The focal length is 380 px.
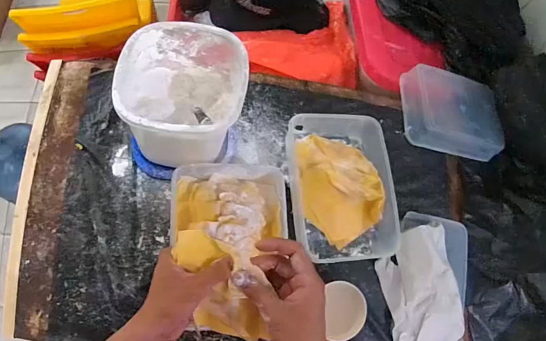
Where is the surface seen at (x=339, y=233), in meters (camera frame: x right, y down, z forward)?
(0.112, 0.102, 0.627)

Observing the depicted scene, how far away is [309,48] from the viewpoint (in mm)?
867

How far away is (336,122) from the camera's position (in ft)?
2.219

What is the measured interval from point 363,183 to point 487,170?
301 millimetres

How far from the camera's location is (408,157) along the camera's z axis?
2.384 ft

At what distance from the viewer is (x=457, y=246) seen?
0.679 meters

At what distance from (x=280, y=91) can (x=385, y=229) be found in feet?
1.014

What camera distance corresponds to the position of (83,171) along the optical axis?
0.580 meters

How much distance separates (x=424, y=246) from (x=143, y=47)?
53.8 cm

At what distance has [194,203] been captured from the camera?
55.4 cm

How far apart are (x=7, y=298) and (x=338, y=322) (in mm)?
542

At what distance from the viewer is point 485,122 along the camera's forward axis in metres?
0.719

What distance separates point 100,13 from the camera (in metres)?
0.735

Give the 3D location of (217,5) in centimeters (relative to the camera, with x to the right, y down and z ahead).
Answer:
(-12.6, -41.2, 88.2)

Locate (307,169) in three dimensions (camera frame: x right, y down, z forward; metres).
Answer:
(0.057, -0.002, 0.635)

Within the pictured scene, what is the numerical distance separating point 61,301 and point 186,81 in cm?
40.1

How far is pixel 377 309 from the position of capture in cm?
60.4

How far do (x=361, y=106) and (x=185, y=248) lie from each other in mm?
487
